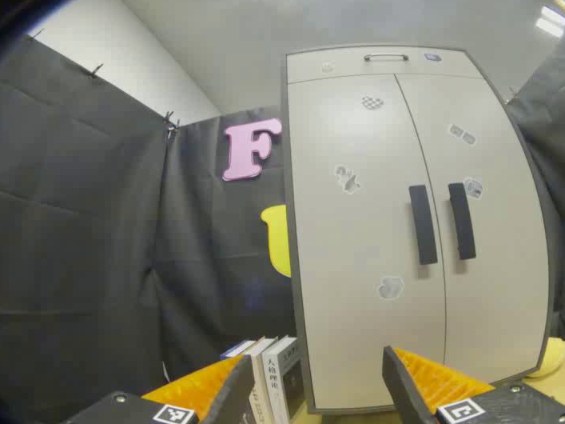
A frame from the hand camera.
The spot at (472, 168) vs the spot at (507, 247): how much deeper into the scene is the first? Roughly is fine.
6 cm.
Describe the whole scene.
A pale cabinet with two doors, dark handles and several stickers stands in front of black curtains. Large pink and yellow letter shapes hang on the curtain to its left, with a few upright books below them. The two fingers of a gripper, with orange parts and black-and-white markers, reach in from the bottom.
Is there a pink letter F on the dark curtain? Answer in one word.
Yes
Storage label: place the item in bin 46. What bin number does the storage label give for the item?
The label gives bin number 46.
Note to self: check how much farther the spot at (164, 191) is from the camera than the spot at (441, 379). Roughly is fine.
106 cm.
Give the depth of the spot at (123, 345) relative to the camera. Roughly is fine.
70 cm.
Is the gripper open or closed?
The gripper is open.
Find the distance between the narrow drawer at (385, 64) and the camera. Roughly is fine.
53 cm.
